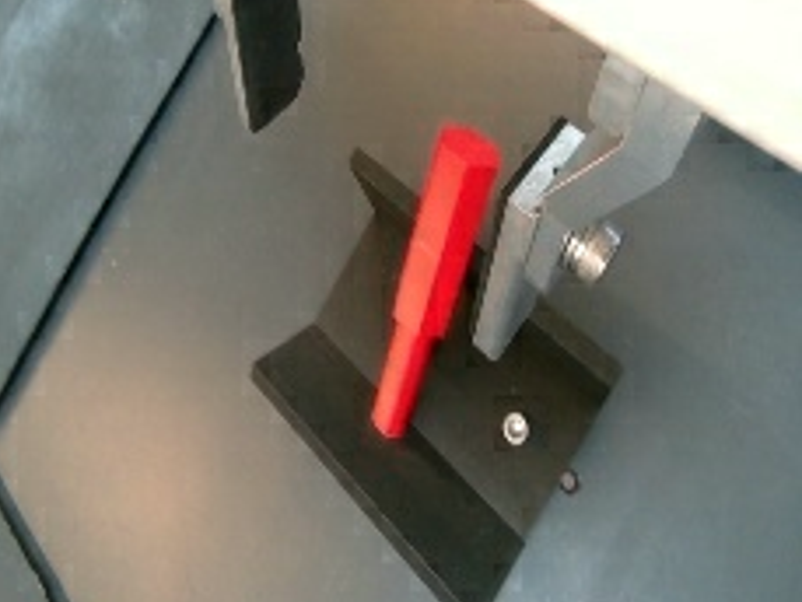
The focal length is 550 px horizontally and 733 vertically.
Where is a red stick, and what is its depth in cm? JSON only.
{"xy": [464, 169], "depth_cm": 17.0}
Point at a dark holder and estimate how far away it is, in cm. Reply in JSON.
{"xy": [453, 498], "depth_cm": 22.2}
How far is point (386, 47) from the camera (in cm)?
28.8
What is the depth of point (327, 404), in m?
0.23
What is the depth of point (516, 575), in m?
0.22
